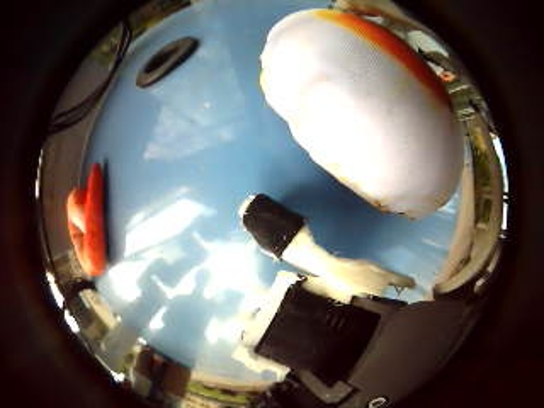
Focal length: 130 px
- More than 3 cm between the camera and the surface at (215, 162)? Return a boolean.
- true
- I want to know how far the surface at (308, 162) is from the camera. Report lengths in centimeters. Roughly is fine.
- Looks like 7 cm.
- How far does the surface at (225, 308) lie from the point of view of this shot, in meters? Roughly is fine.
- About 0.08 m.
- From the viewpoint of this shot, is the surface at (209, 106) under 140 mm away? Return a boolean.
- true
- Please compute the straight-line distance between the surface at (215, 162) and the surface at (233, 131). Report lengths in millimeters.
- About 20 mm, straight-line.
